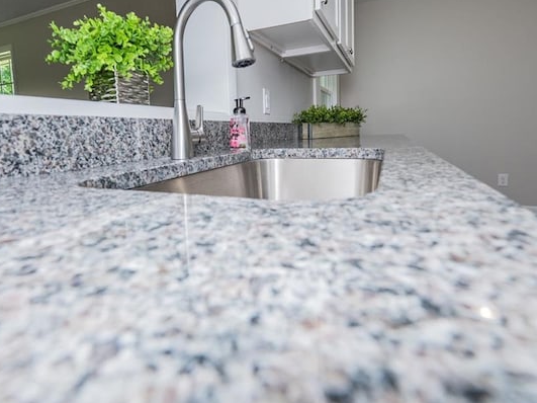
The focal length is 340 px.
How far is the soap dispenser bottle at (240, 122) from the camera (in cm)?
119.6
